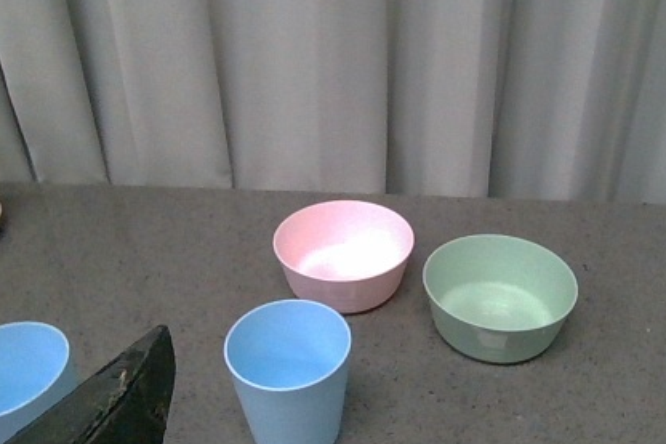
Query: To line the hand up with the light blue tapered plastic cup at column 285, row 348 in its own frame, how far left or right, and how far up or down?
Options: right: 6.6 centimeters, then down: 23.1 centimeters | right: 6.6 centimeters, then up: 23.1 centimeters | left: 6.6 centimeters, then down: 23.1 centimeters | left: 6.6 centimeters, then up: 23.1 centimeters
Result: left: 6.6 centimeters, then down: 23.1 centimeters
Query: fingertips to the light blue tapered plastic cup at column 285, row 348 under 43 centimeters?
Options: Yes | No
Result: Yes
